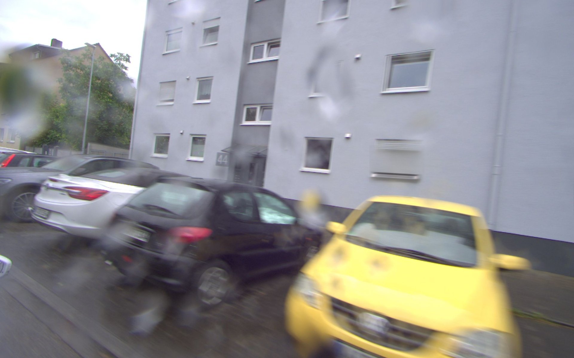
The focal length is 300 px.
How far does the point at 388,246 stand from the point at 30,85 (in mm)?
34669

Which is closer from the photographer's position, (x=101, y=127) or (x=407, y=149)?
(x=407, y=149)

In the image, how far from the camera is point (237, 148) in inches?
526

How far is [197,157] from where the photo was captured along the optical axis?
14.5m

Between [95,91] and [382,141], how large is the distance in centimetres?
2076

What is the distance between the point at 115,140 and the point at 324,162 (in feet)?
53.5

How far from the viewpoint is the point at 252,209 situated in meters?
4.04

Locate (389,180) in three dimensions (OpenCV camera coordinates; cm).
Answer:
(329, -21, 958)

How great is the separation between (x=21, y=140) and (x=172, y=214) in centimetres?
3277

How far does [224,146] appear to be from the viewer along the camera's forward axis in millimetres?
13516

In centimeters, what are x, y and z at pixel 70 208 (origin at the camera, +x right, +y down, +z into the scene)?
(-329, 32, 446)

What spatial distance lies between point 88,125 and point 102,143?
8.27 feet

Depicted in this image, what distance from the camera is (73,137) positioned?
21.7 metres

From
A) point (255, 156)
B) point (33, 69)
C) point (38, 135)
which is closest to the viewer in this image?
point (255, 156)

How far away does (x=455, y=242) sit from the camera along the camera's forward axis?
3.57m

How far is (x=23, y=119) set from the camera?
24.8 m

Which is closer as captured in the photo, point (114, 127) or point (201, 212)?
point (201, 212)

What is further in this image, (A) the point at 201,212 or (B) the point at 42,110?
(B) the point at 42,110

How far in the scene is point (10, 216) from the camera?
6023mm

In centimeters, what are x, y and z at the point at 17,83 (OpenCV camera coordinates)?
(-2609, -959, 2839)

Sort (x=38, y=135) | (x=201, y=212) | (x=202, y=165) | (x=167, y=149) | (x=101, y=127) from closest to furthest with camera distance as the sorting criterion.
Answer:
(x=201, y=212)
(x=202, y=165)
(x=167, y=149)
(x=101, y=127)
(x=38, y=135)

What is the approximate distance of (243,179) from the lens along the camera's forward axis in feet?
43.7

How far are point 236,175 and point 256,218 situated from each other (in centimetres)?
993
